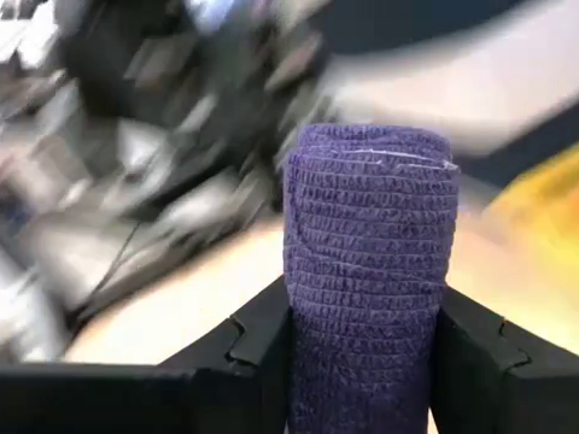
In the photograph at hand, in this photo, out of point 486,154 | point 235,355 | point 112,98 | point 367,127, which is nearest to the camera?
point 235,355

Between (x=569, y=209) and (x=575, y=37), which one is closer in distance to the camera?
(x=575, y=37)

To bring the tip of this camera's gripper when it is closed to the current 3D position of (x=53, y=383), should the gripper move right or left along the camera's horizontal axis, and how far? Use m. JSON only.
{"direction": "left", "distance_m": 0.039}

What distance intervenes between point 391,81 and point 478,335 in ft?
0.89

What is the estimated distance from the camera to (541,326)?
22.7 cm

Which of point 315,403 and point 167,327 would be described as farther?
point 167,327

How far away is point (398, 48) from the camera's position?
0.26m

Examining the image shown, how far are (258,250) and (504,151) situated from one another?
35.0 centimetres

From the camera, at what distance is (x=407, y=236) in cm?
7.5

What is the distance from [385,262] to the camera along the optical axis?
75mm

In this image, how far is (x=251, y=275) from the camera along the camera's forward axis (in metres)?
0.48

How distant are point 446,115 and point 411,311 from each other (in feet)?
0.74

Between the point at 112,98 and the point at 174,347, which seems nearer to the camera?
the point at 112,98

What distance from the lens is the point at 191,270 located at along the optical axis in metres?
0.59

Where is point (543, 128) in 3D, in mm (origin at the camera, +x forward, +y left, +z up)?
(242, -164, 57)

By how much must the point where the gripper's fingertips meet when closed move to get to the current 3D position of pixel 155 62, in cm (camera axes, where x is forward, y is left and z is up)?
(11.8, 9.3, 10.6)

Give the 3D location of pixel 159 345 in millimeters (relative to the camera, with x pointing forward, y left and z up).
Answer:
(446, 144, -143)

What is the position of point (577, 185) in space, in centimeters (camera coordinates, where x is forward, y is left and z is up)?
(25.6, -19.9, 2.2)

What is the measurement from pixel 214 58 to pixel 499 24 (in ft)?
0.54

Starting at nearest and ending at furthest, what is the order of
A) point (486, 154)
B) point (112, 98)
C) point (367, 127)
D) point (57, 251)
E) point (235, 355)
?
1. point (235, 355)
2. point (367, 127)
3. point (112, 98)
4. point (486, 154)
5. point (57, 251)

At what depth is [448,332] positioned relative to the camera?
0.07 metres

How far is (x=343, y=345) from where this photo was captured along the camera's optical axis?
78 mm

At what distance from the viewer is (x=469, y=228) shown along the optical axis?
0.34 metres

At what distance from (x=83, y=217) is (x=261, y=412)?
0.56 meters

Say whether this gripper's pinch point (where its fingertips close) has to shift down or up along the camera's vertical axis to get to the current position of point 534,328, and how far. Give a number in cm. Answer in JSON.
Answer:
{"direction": "down", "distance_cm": 4.9}

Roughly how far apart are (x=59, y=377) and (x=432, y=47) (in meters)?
0.25

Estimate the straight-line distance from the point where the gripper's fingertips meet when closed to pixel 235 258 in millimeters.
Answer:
450
